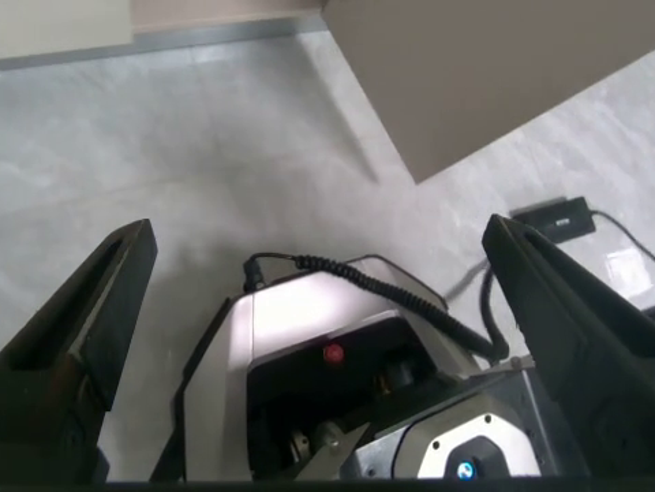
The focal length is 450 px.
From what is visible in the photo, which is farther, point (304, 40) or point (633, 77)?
point (633, 77)

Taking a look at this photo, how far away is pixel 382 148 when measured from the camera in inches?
41.10

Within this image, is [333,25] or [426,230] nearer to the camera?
[333,25]

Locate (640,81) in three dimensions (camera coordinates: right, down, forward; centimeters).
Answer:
(95.0, -50.2, 144.6)

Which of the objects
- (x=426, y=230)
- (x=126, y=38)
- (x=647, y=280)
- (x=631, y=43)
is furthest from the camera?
(x=647, y=280)

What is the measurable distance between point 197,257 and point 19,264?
11.94 inches

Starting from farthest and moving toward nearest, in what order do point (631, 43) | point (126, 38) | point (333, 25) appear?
point (333, 25), point (126, 38), point (631, 43)

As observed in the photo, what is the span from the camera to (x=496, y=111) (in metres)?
0.672

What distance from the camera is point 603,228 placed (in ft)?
4.101

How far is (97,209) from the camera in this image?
0.785 m

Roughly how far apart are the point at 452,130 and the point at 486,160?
44.4cm

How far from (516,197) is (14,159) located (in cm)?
111.5

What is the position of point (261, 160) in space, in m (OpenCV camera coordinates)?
(-0.142, -0.178, 0.925)

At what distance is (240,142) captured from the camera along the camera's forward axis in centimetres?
91.5

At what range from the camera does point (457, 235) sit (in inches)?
42.75

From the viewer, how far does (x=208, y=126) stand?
2.942ft

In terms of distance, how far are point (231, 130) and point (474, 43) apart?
48.6cm

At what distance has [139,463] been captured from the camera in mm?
739

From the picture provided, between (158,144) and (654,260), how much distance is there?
1345 millimetres

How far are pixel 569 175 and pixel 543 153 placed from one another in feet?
0.317

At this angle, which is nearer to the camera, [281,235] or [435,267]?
[281,235]

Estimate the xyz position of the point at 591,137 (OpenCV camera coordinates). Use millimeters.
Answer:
(733, -303, 1313)

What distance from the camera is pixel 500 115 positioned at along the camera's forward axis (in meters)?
0.668
